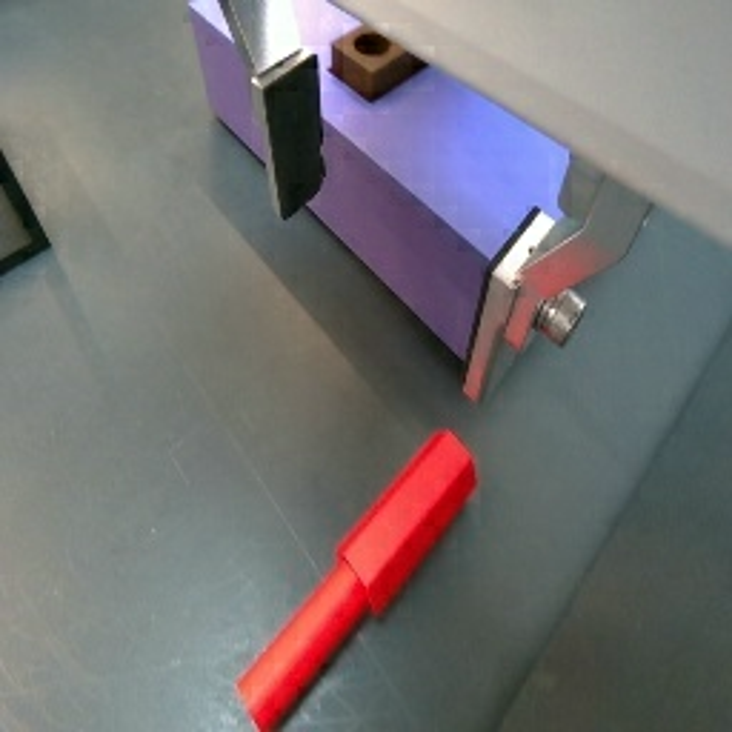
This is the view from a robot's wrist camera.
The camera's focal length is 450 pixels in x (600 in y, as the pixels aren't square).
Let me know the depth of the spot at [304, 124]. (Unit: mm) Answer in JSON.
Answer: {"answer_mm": 164}
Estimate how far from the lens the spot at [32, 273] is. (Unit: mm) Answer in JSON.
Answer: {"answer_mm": 236}
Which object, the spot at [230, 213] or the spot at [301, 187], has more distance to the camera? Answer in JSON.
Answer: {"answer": "spot at [230, 213]"}
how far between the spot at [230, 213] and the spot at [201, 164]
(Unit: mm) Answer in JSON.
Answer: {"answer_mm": 42}
